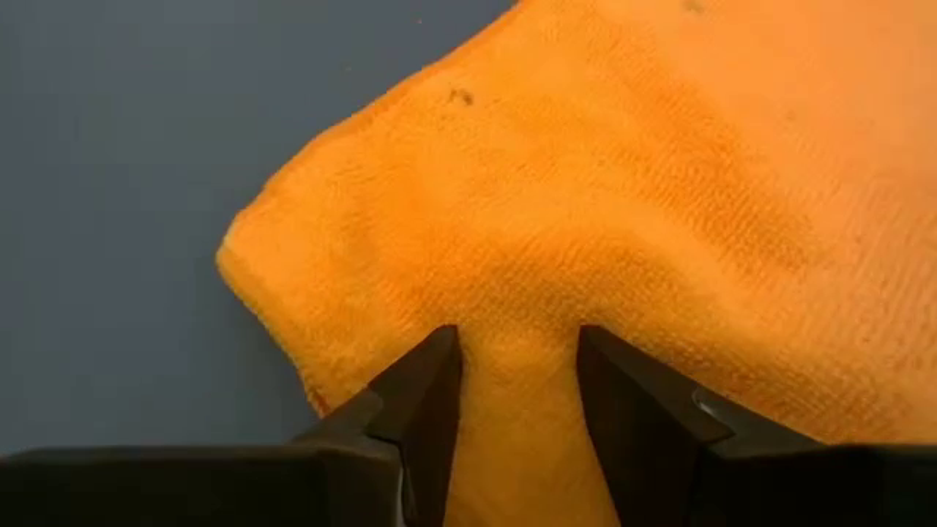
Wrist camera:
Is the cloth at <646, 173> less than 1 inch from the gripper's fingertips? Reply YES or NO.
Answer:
NO
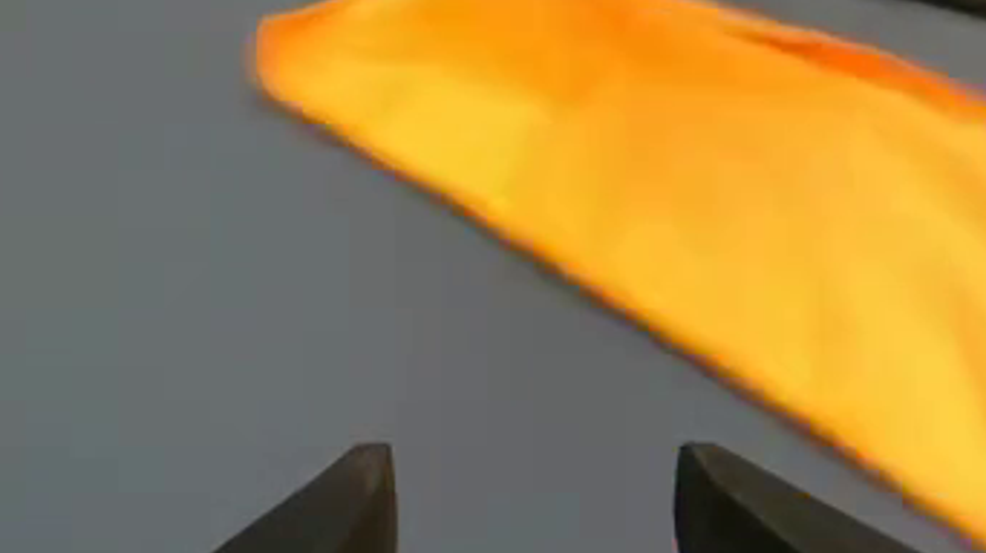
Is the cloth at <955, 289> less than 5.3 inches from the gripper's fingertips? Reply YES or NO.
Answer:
NO
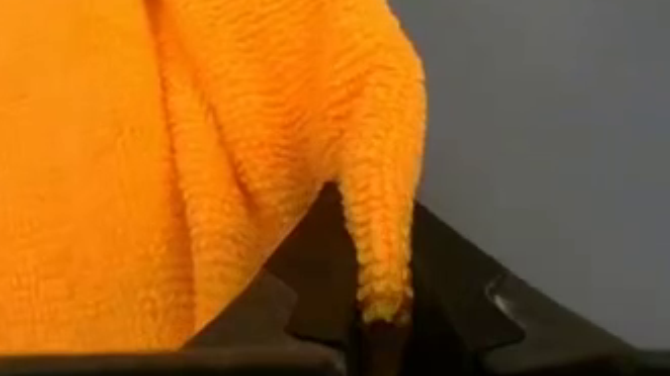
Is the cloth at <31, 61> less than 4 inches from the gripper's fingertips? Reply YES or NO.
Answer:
YES
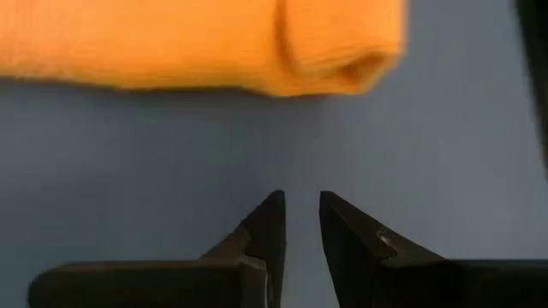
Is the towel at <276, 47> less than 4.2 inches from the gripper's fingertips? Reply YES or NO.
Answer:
YES
